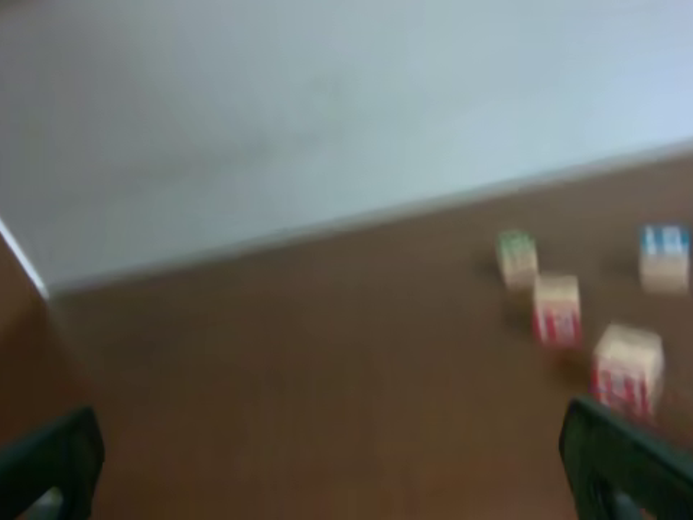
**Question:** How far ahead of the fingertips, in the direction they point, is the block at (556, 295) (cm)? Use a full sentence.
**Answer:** The approach depth from the fingertips to the block at (556, 295) is about 22.7 cm.

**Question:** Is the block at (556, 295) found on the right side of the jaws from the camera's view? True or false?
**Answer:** True

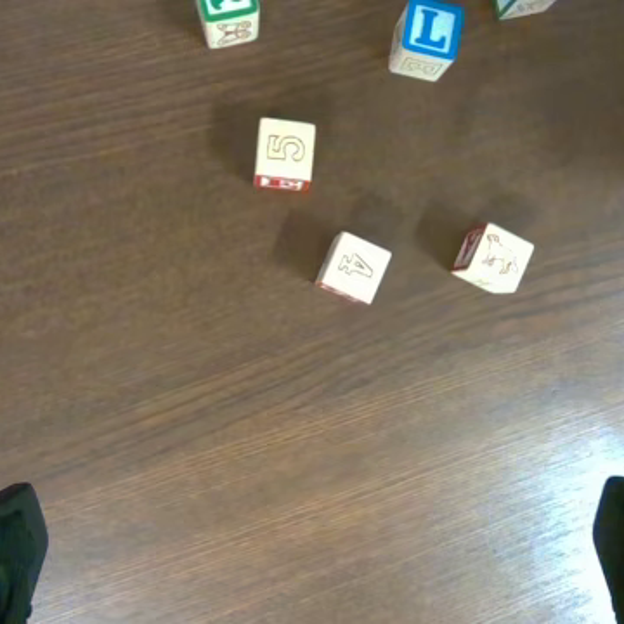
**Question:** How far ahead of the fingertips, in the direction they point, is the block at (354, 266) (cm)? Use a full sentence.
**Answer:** The approach depth from the fingertips to the block at (354, 266) is about 21.3 cm.

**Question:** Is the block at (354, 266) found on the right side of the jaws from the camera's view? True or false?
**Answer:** True

